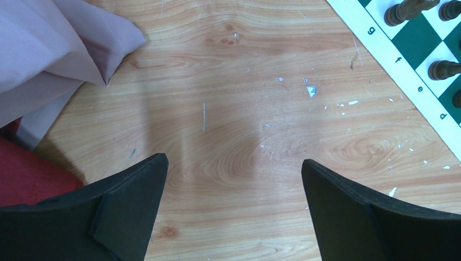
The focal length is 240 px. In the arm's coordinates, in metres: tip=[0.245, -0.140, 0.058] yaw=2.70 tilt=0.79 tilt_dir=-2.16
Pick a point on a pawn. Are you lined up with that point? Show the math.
Pawn: at (444, 69)
Spot straight below the gripper: (225, 149)
Gap right in the image: about 0.191 m
Gap up in the image: about 0.071 m
Image right, in the arm's axes = (cos(yaw), sin(yaw)) = (cos(2.70), sin(2.70)) = (-0.904, 0.427)
Image up, in the arm's axes = (-sin(yaw), cos(yaw)) = (-0.427, -0.904)
Move = gap right * image right + gap up * image up = 0.191 * (-0.904, 0.427) + 0.071 * (-0.427, -0.904) = (-0.203, 0.017) m
New position = tip + move = (0.245, -0.140) + (-0.203, 0.017) = (0.042, -0.123) m
Length of the move = sqrt((-0.203)^2 + 0.017^2) = 0.204 m
Lined up (within 0.02 m)? 0.204 >= 0.02, so no
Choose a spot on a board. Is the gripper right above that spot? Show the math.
Board: at (418, 43)
Spot straight below the gripper: (225, 149)
Gap right in the image: about 0.173 m
Gap up in the image: about 0.096 m
Image right, in the arm's axes = (cos(yaw), sin(yaw)) = (cos(2.70), sin(2.70)) = (-0.904, 0.427)
Image up, in the arm's axes = (-sin(yaw), cos(yaw)) = (-0.427, -0.904)
Move = gap right * image right + gap up * image up = 0.173 * (-0.904, 0.427) + 0.096 * (-0.427, -0.904) = (-0.197, -0.013) m
New position = tip + move = (0.245, -0.140) + (-0.197, -0.013) = (0.048, -0.153) m
Length of the move = sqrt((-0.197)^2 + (-0.013)^2) = 0.197 m
Lined up (within 0.02 m)? 0.197 >= 0.02, so no
